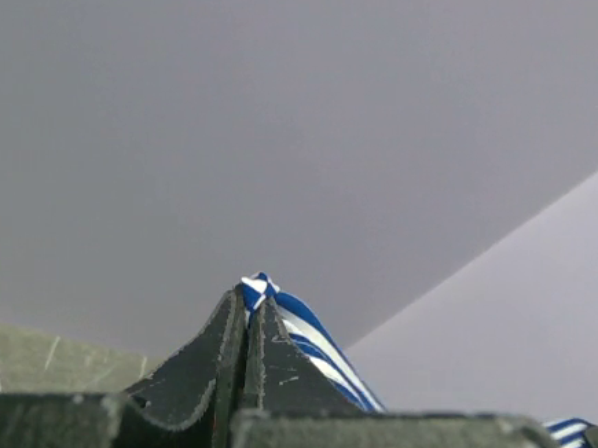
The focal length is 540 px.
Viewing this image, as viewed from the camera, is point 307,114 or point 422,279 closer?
point 307,114

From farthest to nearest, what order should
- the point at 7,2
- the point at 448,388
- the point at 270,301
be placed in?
the point at 448,388 > the point at 7,2 > the point at 270,301

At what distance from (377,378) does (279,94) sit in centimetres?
59.9

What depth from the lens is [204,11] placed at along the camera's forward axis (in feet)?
1.64

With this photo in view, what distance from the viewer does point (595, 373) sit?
751 mm

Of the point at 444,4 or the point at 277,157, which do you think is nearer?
the point at 444,4

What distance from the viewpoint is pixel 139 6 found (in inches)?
18.85

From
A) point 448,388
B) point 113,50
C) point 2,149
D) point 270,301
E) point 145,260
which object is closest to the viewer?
point 270,301

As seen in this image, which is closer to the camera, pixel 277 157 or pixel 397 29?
pixel 397 29

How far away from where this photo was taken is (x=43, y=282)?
679 millimetres

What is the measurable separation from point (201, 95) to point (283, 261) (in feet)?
1.02

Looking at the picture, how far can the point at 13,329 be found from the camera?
0.71m

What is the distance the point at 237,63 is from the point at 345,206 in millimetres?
274

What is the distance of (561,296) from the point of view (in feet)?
2.68

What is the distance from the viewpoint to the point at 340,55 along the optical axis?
0.58 meters

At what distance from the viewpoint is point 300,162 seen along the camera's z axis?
665 millimetres

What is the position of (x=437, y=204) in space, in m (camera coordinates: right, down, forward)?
(0.203, -0.029, 0.799)

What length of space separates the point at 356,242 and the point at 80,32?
479 millimetres

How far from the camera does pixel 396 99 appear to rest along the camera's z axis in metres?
0.64

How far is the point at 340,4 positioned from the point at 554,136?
1.317 feet

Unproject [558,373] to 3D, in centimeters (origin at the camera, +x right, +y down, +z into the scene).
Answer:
(37.5, 21.6, 78.3)

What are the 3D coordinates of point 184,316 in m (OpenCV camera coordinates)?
(-0.176, 0.143, 0.820)

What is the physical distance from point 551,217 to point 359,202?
341mm
